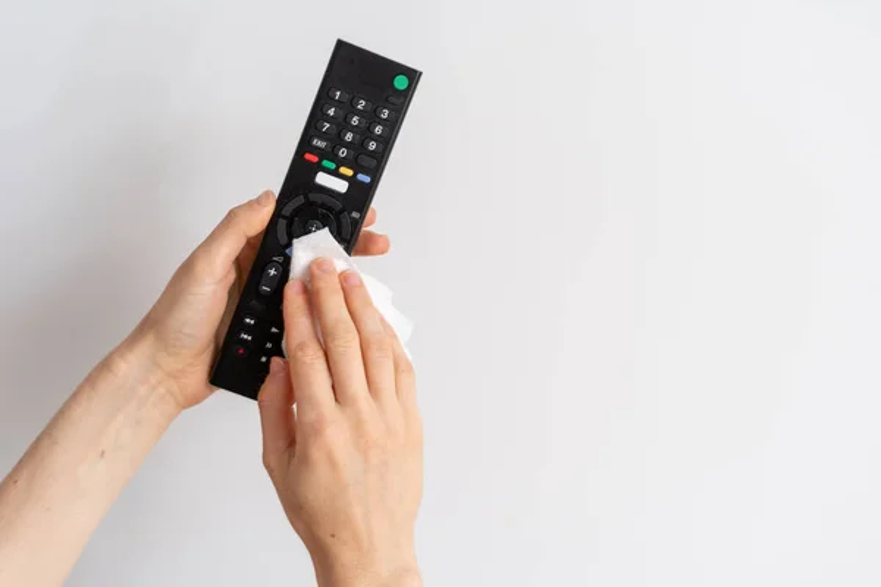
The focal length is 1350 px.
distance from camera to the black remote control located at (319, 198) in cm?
66.6 centimeters
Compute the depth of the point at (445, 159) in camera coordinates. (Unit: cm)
71.3 centimeters
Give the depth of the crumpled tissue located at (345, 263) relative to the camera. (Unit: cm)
64.0 centimeters
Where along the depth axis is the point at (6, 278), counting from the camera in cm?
72.4 centimeters
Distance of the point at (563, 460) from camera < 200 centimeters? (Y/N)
Y
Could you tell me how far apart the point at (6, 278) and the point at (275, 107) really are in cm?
17.2 centimeters
